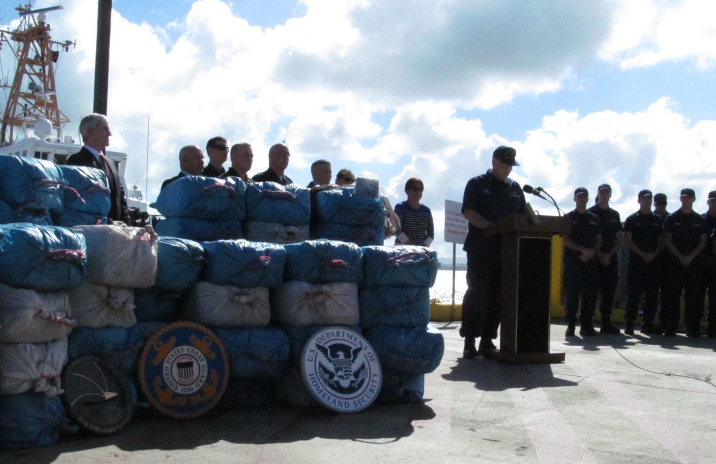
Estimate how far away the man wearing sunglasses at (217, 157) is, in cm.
698.8
